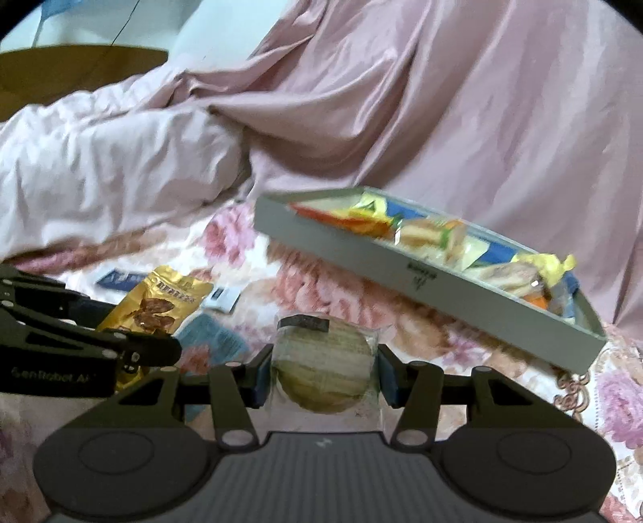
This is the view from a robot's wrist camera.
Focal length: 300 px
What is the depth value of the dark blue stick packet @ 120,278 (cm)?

~27.7 cm.

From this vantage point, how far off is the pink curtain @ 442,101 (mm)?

~468 mm.

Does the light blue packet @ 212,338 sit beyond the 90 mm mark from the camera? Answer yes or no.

Yes.

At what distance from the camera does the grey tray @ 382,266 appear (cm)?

~23.1 cm.

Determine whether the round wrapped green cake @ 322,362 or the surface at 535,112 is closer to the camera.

The round wrapped green cake @ 322,362.

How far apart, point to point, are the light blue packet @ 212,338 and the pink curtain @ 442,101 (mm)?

~559 mm.

